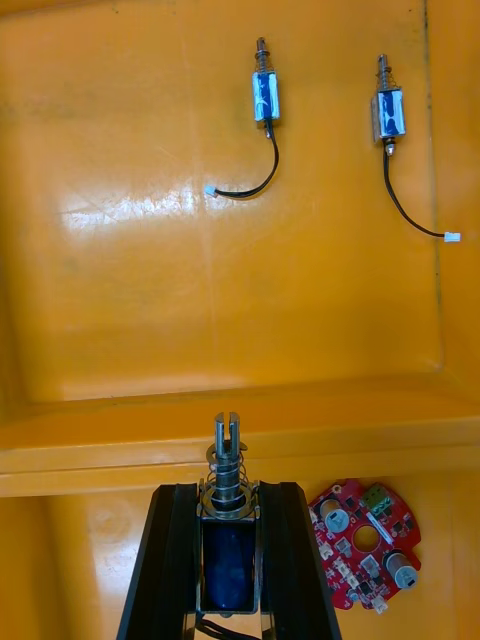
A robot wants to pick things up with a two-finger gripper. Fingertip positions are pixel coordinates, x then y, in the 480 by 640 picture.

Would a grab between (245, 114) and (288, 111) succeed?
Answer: Yes

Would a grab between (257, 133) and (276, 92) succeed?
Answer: No

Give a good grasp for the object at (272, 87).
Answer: [[237, 97], [294, 91]]

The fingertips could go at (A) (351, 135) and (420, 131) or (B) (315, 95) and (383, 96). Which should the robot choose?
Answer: A

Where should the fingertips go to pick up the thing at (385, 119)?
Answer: [[355, 110], [416, 105]]

